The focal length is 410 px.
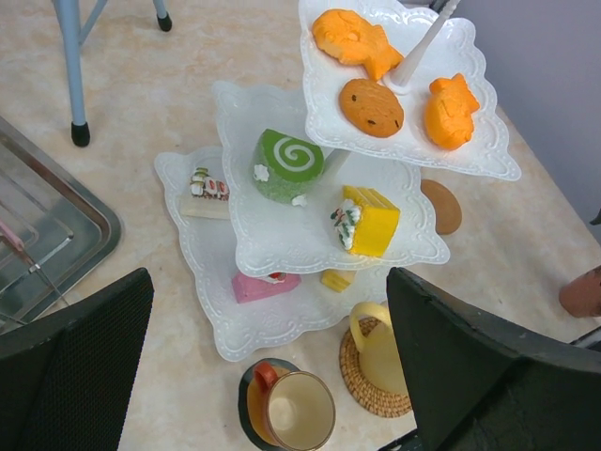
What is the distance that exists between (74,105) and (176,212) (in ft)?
0.51

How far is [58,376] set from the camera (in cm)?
7.8

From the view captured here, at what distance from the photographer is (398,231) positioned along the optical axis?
374mm

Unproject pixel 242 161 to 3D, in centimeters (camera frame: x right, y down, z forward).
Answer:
(-5.0, -5.6, 34.9)

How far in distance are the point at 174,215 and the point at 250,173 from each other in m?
0.13

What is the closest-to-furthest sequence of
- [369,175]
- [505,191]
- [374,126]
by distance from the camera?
1. [374,126]
2. [369,175]
3. [505,191]

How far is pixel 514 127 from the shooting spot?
0.80 metres

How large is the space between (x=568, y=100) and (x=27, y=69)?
88.3 cm

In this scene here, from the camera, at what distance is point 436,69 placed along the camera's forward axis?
29.3 centimetres

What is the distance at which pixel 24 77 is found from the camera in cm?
45.8

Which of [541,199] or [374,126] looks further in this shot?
[541,199]

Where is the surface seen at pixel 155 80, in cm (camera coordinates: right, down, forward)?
(-19.5, -19.5, 53.0)

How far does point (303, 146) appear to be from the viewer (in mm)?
344

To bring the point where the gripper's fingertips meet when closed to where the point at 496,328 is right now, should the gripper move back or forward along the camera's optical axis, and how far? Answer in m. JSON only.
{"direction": "back", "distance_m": 0.054}

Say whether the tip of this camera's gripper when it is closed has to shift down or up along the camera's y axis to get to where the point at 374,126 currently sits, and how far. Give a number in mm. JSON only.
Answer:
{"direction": "up", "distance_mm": 78}

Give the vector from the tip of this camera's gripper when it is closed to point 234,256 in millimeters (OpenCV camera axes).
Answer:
(-62, 16, 298)

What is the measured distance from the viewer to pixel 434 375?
0.365ft

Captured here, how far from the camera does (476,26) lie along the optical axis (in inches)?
35.30

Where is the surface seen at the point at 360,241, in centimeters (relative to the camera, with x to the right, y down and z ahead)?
(4.8, 1.3, 33.5)

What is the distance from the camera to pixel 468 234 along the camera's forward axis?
0.61 metres

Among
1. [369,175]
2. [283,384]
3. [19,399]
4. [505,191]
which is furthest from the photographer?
[505,191]

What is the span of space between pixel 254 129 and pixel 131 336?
0.28 m

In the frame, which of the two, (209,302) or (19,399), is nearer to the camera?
(19,399)

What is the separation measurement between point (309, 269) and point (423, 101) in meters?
0.15

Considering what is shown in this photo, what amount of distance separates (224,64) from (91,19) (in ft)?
0.62

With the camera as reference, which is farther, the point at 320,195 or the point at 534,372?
the point at 320,195

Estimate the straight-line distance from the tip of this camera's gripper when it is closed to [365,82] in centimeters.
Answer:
16.3
